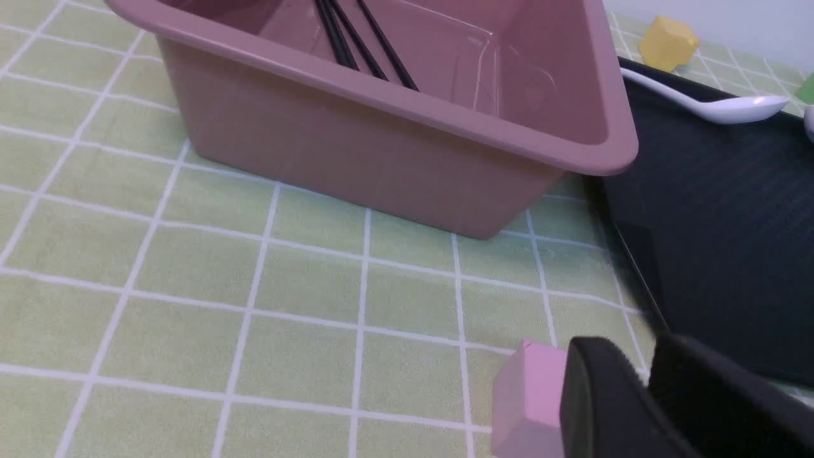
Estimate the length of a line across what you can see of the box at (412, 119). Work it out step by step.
True size ≈ 20.9 cm
Edges: (184, 119), (633, 119)
Size in the image = 633 - 184 = 449 px
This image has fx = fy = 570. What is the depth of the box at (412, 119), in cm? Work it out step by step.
Depth = focal length · true size / size in the image = 570 · 20.9 / 449 = 26.5 cm
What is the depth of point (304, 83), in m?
0.221
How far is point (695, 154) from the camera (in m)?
0.454
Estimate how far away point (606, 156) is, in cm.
24.2
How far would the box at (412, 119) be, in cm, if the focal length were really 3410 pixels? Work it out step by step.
Depth = focal length · true size / size in the image = 3410 · 20.9 / 449 = 158.7 cm
